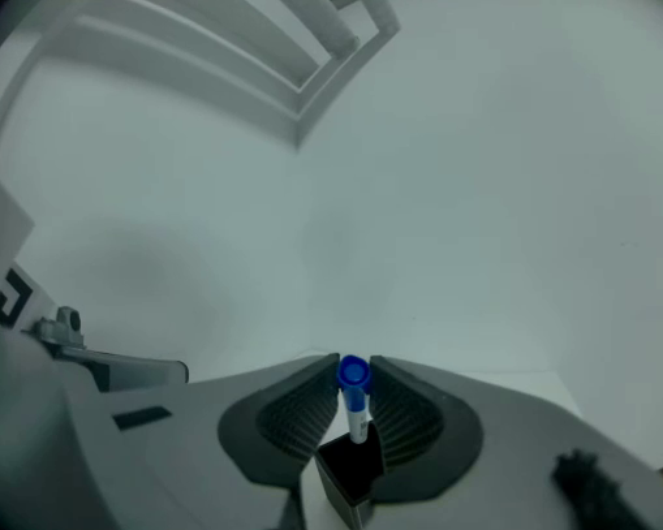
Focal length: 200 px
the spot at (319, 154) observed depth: 27.4 in.
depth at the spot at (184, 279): 17.8 in.
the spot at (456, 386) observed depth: 2.6 in.
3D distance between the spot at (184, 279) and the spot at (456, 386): 22.7 in.
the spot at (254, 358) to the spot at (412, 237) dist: 23.7 in.
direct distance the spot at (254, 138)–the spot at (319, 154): 9.8 in.
